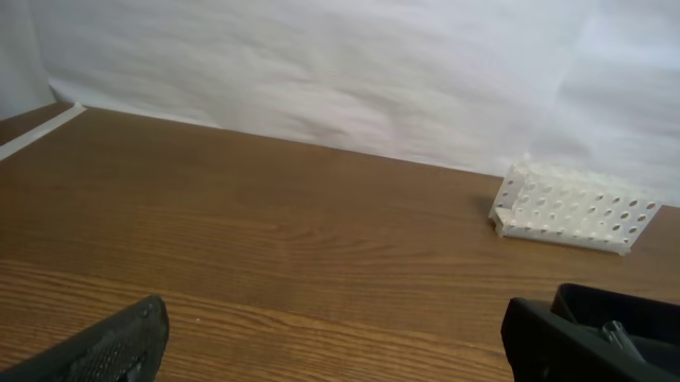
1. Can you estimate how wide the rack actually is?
10.2 cm
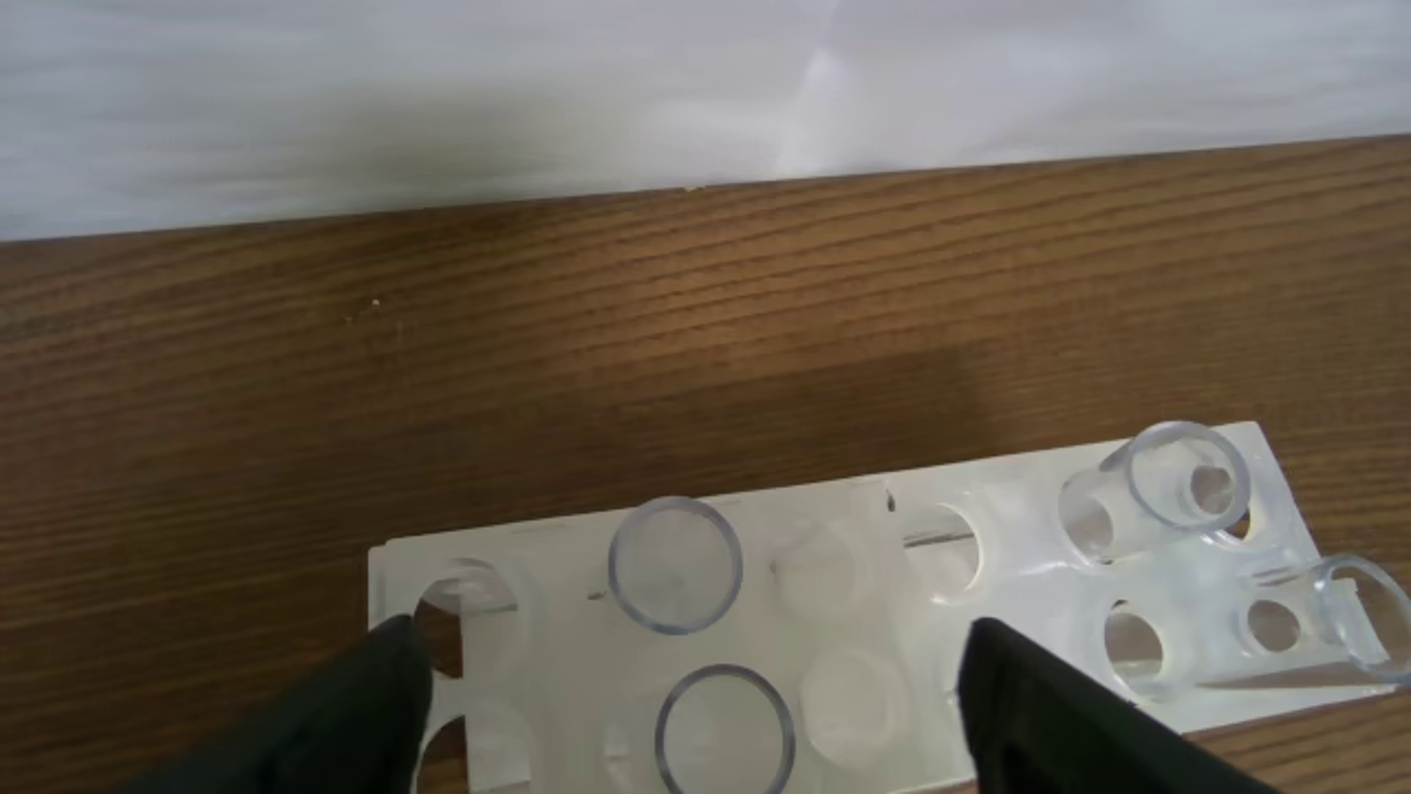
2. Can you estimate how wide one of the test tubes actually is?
2.4 cm
